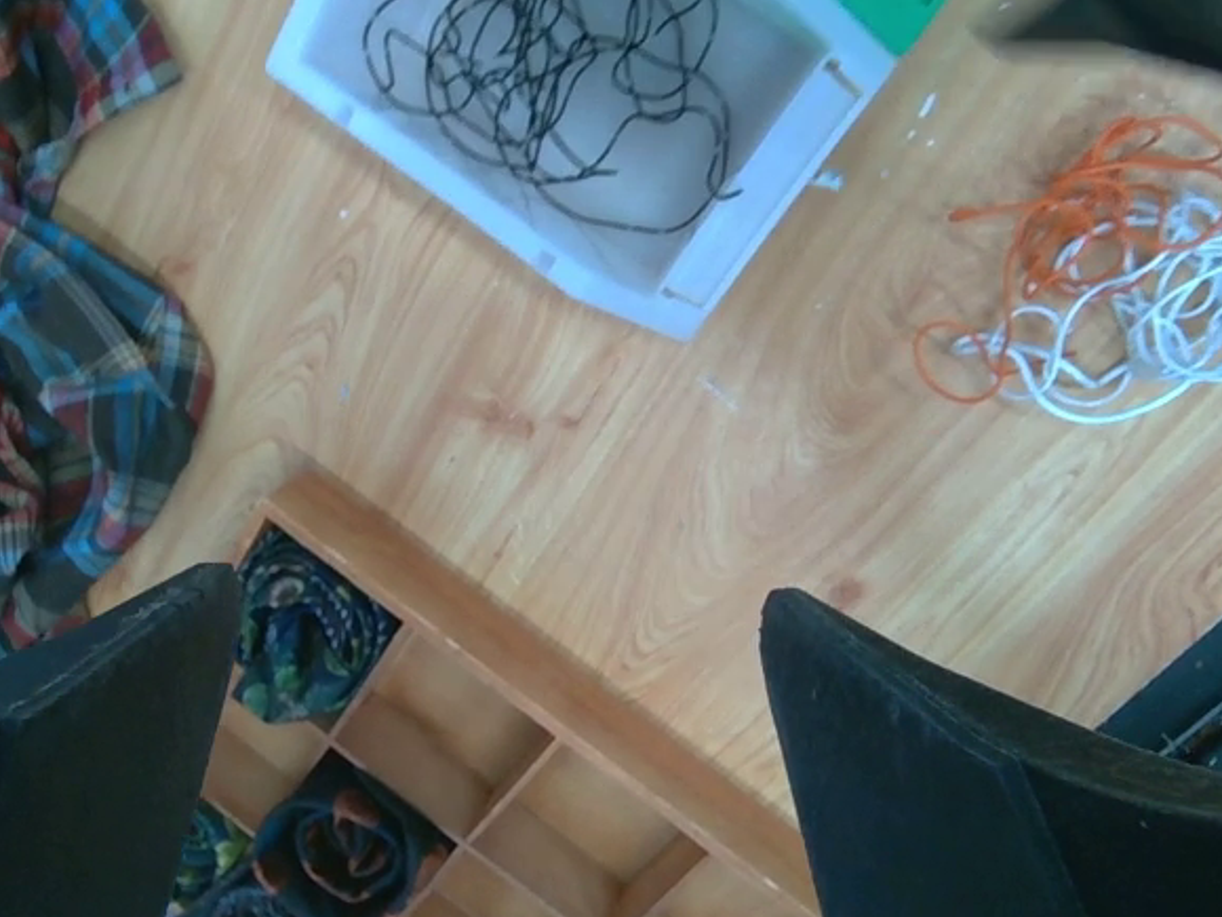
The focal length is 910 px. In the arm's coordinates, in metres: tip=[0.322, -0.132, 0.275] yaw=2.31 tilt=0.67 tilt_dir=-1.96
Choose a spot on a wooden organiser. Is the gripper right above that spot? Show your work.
Wooden organiser: pixel (624, 865)
Going straight down, the gripper lands at: (699, 360)
Gap right in the picture ≈ -0.018 m
Gap up in the picture ≈ -0.263 m
Picture right, in the arm's axes = (cos(yaw), sin(yaw)) = (cos(2.31), sin(2.31)) = (-0.674, 0.739)
Picture up, in the arm's axes = (-sin(yaw), cos(yaw)) = (-0.739, -0.674)
Move = gap right * picture right + gap up * picture up = -0.018 * (-0.674, 0.739) + (-0.263) * (-0.739, -0.674) = (0.206, 0.164) m
New position = tip + move = (0.322, -0.132) + (0.206, 0.164) = (0.528, 0.032) m
Length of the move = sqrt(0.206^2 + 0.164^2) = 0.263 m
Lined up (within 0.02 m)? 0.263 >= 0.02, so no
